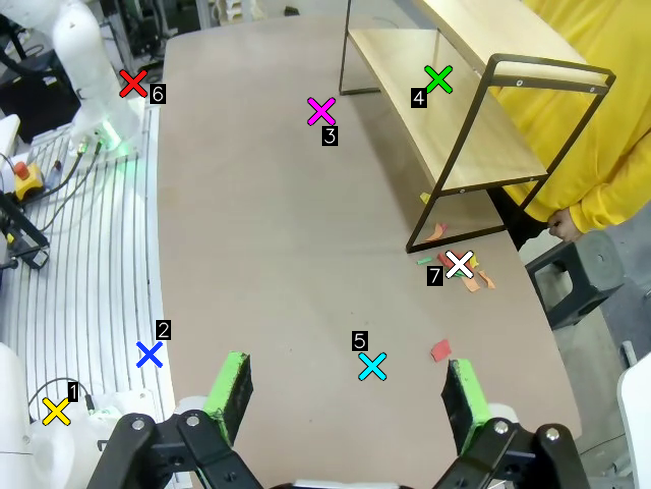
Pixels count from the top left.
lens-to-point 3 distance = 71.5cm.
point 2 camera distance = 66.0cm.
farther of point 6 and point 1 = Point 6.
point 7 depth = 52.8cm.
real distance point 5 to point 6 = 201.1cm.
